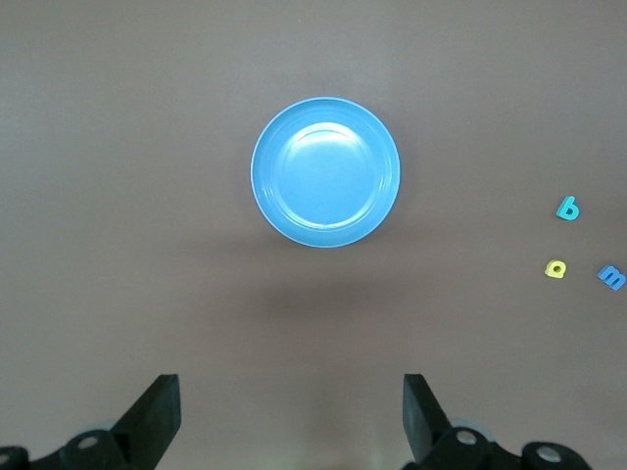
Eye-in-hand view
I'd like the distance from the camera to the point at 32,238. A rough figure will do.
550 mm
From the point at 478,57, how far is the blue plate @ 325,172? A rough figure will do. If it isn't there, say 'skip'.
248 mm
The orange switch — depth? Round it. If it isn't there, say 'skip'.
skip
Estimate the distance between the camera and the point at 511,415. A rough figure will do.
609 mm
